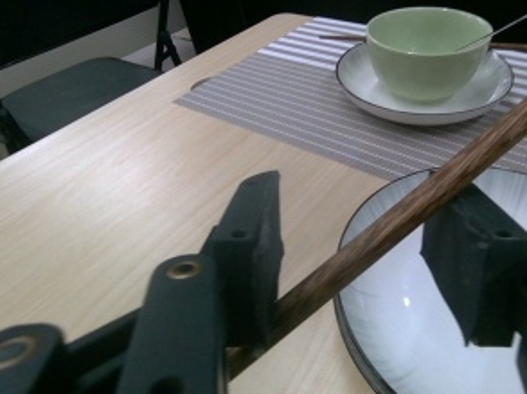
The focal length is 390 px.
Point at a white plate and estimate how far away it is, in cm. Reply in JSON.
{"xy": [477, 98], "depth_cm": 39.5}
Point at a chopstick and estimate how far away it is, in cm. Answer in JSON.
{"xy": [353, 259], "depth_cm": 8.3}
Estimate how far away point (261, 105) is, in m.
0.43
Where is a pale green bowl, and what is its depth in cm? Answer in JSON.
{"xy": [416, 35], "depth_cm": 43.0}
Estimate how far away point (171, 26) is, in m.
1.76
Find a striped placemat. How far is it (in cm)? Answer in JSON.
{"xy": [276, 94], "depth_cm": 44.9}
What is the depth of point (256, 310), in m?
0.07
